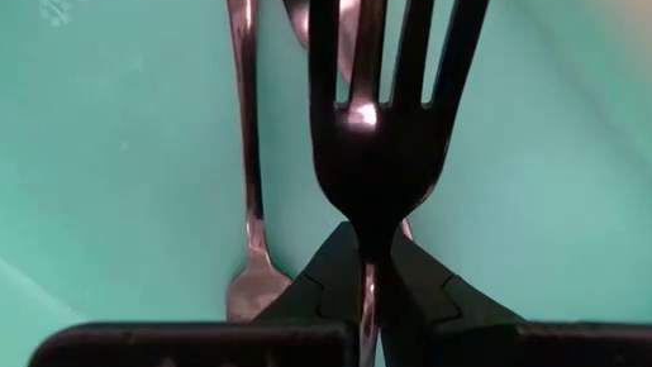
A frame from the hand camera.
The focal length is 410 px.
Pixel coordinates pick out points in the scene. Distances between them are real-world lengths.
From pixel x=204, y=248 to pixel x=629, y=12 it is 5.9 inches.
Ranking pixel x=155, y=362 and pixel x=204, y=248 by depth, the farther comes out as pixel x=204, y=248.
The distance from the camera to pixel x=629, y=12 is 4.6 inches.
From where the picture was taken, pixel x=614, y=230 is about 5.5 inches away.
Pixel x=562, y=90 is at a depth of 4.9 inches.
